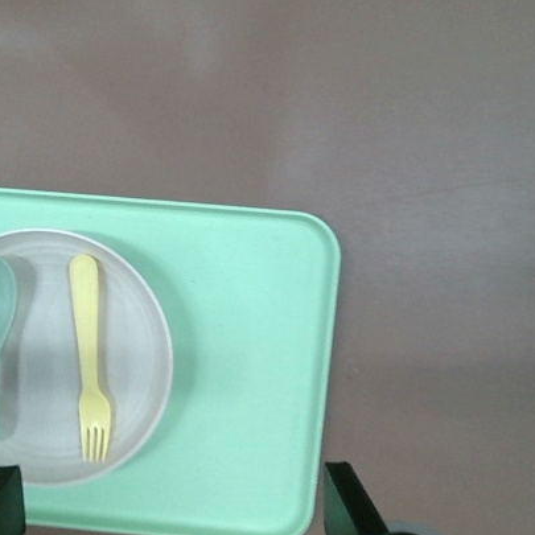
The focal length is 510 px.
how far to strafe and how far to raise or lower to aim at the rectangular pale green tray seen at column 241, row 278
Give it in inches. Reply in plain English.
Needs 1.5 in to the right and 1.5 in up to point at the rectangular pale green tray.
In the left-right direction, how far is the fork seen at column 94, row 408 from the fingers? Give it in inches. Tell me briefly.
Roughly 3.0 in to the left for the fork.
Is the plate seen at column 38, row 369 left or right of the gripper, and by how much? Give it in inches. Tell me briefly.
Maybe 4.8 in to the left.
The rectangular pale green tray: still ahead of the fingertips after they advance 7 in in the direction they face?
yes
If we only count the gripper's forward direction, how far is the fork from the fingertips? Give it in inches. Tell me briefly.
9.2 in ahead.
